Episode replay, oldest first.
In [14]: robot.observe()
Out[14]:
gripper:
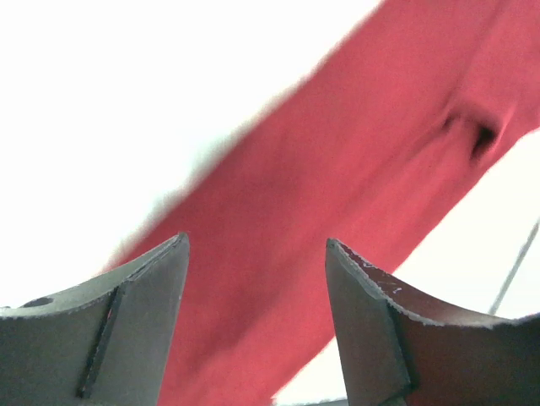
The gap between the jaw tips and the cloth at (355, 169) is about 15.6cm.
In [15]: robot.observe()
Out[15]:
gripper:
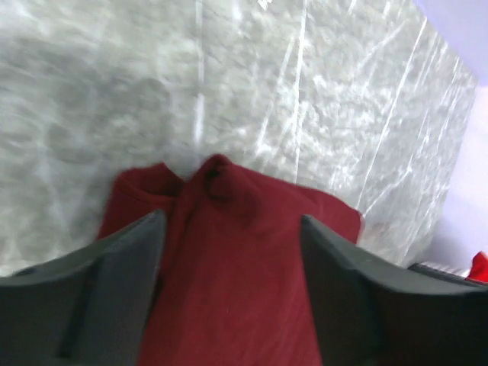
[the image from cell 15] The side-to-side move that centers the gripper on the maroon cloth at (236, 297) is 0.1cm to the right.
